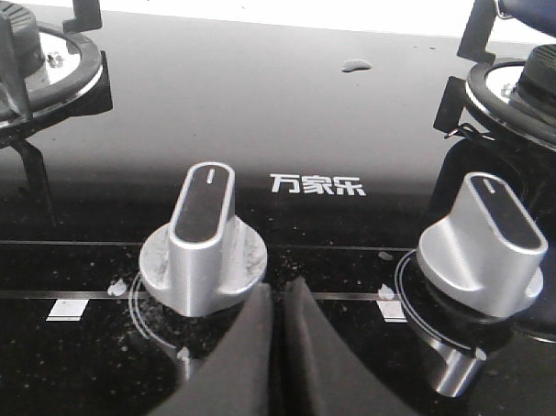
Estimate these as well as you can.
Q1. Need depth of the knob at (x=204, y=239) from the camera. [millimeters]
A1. about 130 mm

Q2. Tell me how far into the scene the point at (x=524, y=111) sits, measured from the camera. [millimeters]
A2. about 305 mm

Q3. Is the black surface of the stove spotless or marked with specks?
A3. Marked with specks

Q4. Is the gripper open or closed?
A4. Closed or nearly closed

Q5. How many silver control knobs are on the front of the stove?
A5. Two

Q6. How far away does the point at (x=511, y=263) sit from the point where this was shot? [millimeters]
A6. about 138 mm

